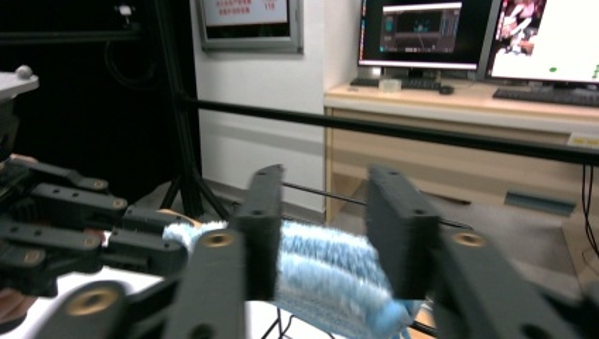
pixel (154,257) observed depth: 163 mm
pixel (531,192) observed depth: 1181 mm
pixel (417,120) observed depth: 1272 mm
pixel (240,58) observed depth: 1621 mm
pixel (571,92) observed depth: 1235 mm
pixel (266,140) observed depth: 1767 mm
